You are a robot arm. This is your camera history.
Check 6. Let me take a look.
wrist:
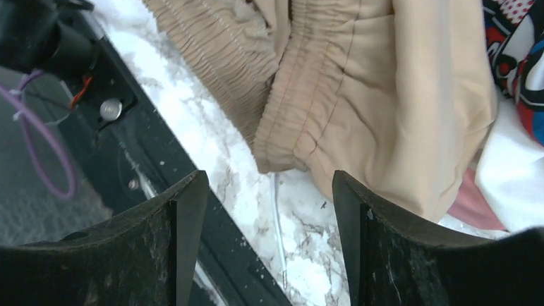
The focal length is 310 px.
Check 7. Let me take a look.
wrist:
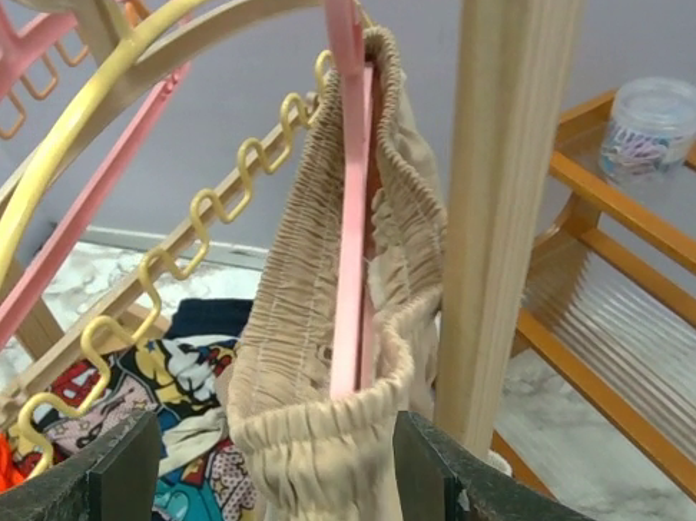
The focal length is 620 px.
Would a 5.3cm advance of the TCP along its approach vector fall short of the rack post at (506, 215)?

Yes

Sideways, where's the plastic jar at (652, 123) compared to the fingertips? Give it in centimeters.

The lateral move that lines the hand up with the plastic jar at (652, 123) is 25.1cm right.

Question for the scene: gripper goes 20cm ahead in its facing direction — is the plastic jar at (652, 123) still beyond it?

Yes

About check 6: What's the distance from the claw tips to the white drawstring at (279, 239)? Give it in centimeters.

The white drawstring at (279, 239) is located 21.1cm from the end effector's fingertips.

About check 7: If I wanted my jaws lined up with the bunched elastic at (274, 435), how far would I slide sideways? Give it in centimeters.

The sideways correction needed to align the end effector with the bunched elastic at (274, 435) is 0.2cm left.

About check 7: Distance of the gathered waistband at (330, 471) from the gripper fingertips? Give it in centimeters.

Measured at the fingertips, my distance to the gathered waistband at (330, 471) is 1.9cm.

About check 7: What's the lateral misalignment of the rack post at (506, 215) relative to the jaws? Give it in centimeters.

Laterally, the rack post at (506, 215) lies away from the gripper tips by 6.9cm right.

